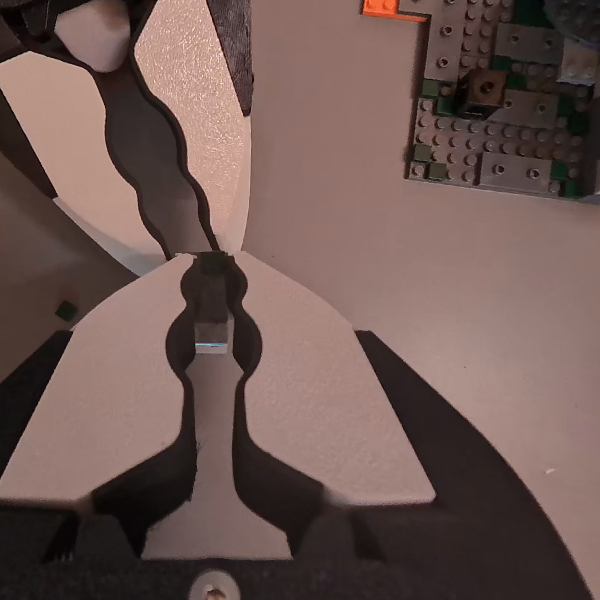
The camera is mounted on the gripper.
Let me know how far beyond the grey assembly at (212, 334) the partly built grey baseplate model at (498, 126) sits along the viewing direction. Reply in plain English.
By about 82 millimetres.
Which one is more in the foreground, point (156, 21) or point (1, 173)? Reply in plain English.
Point (156, 21) is closer to the camera.
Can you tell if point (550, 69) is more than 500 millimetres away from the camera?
No
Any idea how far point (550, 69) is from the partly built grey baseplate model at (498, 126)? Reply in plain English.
I get 36 millimetres.
